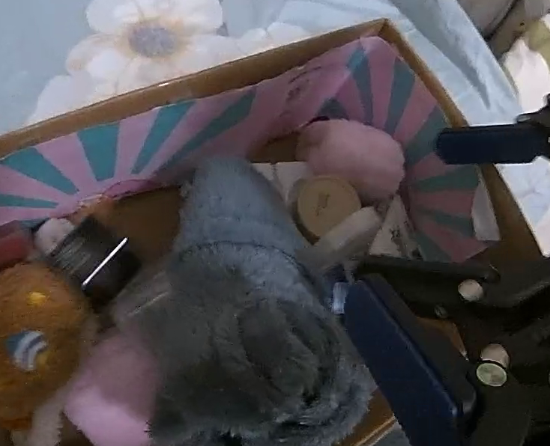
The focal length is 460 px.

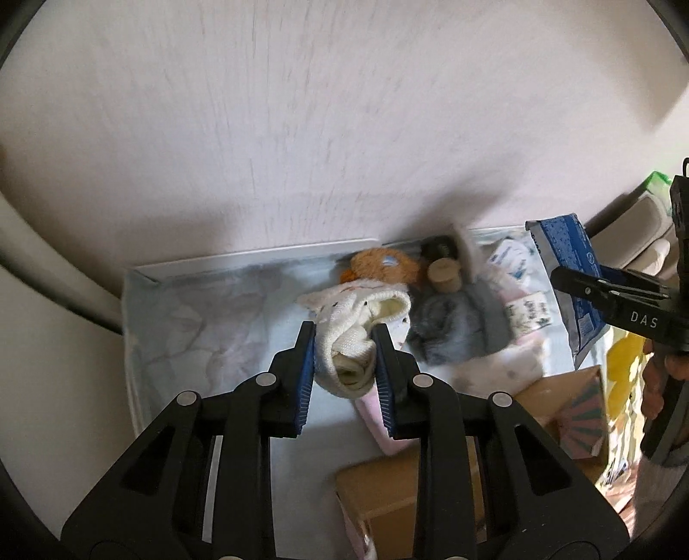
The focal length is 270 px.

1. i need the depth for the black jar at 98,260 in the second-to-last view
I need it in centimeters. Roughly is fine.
around 21 centimeters
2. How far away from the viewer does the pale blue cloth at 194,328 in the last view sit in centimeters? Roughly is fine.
around 21 centimeters
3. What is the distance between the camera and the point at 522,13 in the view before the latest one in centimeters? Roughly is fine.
around 59 centimeters
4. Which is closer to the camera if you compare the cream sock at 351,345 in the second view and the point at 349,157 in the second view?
the cream sock at 351,345 in the second view
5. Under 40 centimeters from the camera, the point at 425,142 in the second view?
yes
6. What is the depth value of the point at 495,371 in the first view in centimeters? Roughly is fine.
around 8 centimeters
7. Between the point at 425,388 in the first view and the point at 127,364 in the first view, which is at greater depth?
the point at 127,364 in the first view
